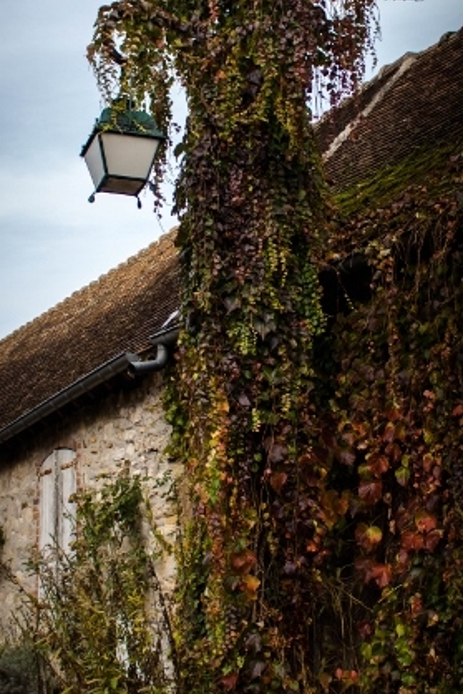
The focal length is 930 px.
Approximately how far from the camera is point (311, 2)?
19.5ft

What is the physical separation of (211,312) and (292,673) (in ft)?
7.25

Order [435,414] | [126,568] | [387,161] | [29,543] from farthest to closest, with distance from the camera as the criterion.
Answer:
1. [29,543]
2. [387,161]
3. [126,568]
4. [435,414]

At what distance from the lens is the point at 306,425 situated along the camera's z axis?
5611 mm

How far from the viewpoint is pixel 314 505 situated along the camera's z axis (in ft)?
17.8

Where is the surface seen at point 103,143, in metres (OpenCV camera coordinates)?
(-0.86, -1.37, 6.26)

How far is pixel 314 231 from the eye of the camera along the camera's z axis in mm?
5880

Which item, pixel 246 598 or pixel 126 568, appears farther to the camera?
pixel 126 568

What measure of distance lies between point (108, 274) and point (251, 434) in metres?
9.72

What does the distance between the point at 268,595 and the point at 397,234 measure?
7.40ft

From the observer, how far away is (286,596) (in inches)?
215

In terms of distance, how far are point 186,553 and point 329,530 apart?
36.5 inches

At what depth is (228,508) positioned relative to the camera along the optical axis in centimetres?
544

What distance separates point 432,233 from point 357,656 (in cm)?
273

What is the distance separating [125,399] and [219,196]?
3059 millimetres

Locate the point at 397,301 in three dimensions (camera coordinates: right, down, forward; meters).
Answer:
(0.98, -0.27, 5.45)

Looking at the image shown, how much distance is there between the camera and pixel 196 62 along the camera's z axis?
6016 mm

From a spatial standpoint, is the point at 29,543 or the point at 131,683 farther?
the point at 29,543

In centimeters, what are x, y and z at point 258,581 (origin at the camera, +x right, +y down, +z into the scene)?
(15, 134, 528)

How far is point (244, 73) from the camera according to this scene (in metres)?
5.87

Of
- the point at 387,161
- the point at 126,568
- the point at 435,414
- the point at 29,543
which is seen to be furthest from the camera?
the point at 29,543

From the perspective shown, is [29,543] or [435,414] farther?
[29,543]

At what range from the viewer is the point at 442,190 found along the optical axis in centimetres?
574
